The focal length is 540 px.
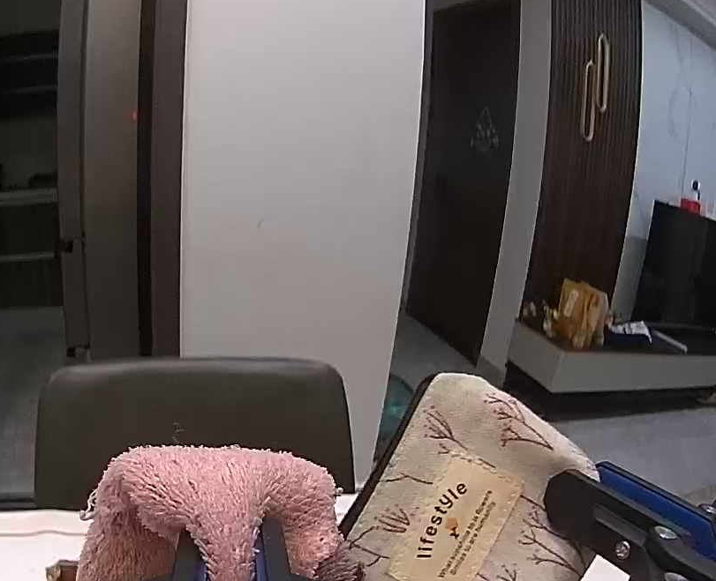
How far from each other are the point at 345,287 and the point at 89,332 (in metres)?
0.738

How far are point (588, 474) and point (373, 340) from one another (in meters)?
1.333

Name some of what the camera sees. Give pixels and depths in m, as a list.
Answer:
- pouch (464,548): 0.143 m
- pink terry cloth (209,503): 0.104 m

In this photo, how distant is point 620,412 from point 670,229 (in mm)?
1020

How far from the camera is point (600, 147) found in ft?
8.158

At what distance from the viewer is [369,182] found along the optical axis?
134.3 cm

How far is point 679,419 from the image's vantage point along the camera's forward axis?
8.868 ft

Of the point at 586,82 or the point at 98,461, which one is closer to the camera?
the point at 98,461

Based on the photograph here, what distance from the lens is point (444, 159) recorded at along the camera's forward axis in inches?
132.49

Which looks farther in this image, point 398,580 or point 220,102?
point 220,102

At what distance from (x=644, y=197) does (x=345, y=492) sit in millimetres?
2765

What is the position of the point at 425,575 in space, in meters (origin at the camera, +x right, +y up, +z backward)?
(0.023, -0.081, -0.143)

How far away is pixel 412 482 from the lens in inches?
6.34

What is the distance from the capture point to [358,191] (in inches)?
52.76

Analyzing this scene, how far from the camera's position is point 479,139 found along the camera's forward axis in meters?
3.009

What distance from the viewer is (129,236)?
1305mm

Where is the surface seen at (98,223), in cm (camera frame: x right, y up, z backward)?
(-67.0, 19.9, -131.7)

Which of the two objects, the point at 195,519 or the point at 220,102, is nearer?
the point at 195,519
